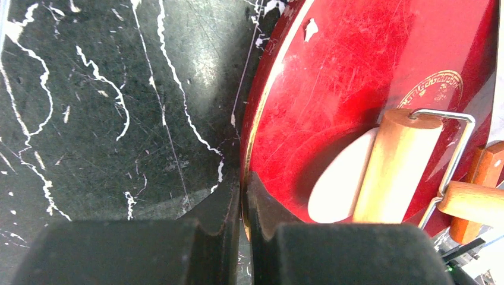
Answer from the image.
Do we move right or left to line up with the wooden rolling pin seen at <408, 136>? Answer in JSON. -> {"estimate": "right"}
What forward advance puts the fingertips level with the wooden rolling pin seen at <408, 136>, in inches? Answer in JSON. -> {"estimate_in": 0.5}
